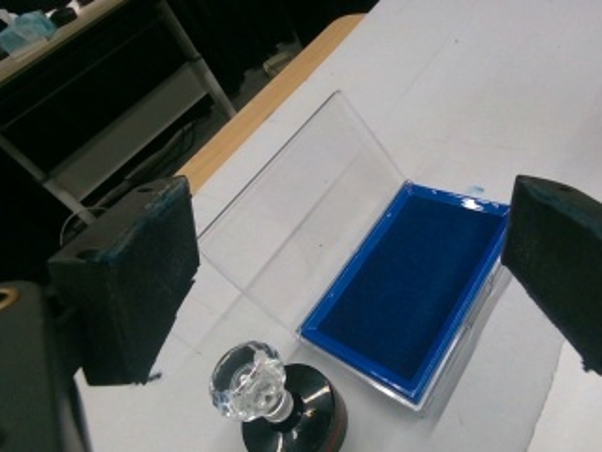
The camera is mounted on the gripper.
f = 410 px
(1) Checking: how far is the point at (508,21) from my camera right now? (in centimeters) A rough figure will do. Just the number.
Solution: 41
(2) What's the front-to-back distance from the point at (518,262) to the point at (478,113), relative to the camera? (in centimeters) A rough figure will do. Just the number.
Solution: 24
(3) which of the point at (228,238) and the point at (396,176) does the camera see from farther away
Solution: point at (396,176)
